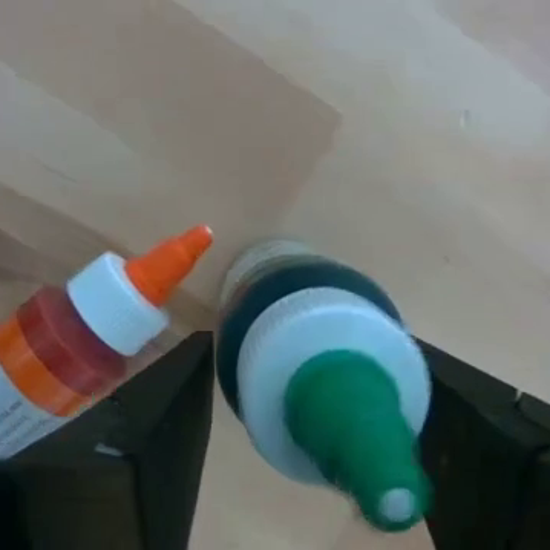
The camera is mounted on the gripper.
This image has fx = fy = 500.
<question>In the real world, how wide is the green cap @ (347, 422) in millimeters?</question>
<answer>Close to 12 mm.</answer>
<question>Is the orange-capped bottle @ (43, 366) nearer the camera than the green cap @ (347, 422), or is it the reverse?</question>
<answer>I'd say the green cap.</answer>
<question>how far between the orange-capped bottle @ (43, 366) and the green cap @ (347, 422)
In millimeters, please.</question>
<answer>~95 mm</answer>
